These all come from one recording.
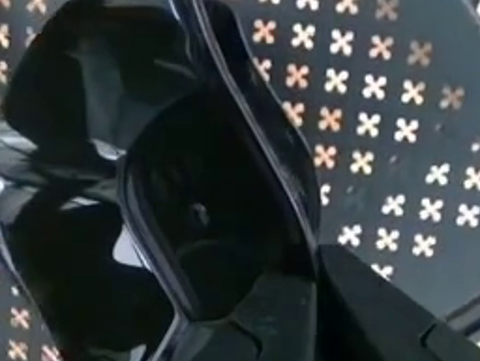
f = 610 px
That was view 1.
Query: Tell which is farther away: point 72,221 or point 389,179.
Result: point 389,179
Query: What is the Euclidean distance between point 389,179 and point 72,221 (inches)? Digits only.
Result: 3.7
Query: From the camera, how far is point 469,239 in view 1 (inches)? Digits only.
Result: 7.1
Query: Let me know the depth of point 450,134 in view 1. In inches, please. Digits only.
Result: 6.9
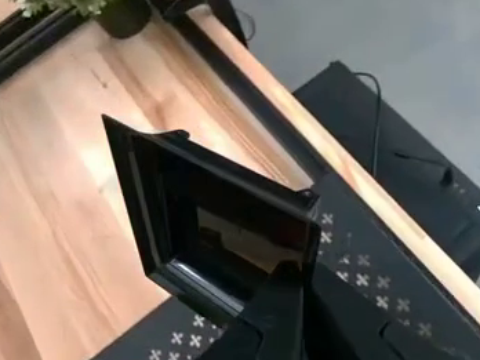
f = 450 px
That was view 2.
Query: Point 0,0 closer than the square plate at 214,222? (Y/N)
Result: N
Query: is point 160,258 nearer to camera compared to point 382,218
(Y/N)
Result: Y
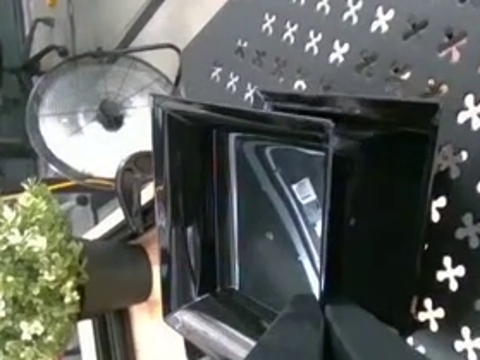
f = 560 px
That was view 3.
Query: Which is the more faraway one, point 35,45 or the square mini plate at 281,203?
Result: point 35,45
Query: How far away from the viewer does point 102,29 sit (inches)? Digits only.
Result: 118.8
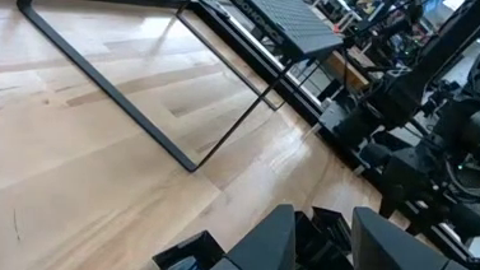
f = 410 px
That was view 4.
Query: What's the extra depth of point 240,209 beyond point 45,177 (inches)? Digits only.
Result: 4.8
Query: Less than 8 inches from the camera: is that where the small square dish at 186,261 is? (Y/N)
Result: N
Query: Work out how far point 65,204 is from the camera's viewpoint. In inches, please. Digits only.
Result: 11.5
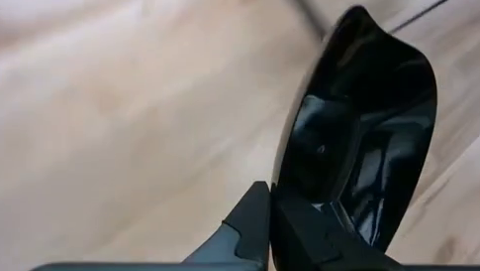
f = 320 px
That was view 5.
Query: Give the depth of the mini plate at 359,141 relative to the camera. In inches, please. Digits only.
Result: 5.2
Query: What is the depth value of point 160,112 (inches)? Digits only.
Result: 10.4
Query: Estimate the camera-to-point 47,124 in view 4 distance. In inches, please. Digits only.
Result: 13.3
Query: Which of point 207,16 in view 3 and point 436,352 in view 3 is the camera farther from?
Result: point 207,16 in view 3
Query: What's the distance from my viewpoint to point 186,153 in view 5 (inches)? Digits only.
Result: 10.4
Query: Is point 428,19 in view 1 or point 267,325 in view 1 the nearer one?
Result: point 267,325 in view 1
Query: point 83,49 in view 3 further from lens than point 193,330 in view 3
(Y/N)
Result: Y
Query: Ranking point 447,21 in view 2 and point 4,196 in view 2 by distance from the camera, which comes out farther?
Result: point 447,21 in view 2
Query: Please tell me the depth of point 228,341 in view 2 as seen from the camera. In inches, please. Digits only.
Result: 2.6
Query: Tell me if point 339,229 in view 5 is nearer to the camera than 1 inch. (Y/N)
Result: N
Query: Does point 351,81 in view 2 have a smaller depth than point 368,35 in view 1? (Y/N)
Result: N
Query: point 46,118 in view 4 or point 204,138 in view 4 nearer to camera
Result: point 46,118 in view 4
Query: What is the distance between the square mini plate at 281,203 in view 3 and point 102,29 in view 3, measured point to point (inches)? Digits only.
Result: 121.0
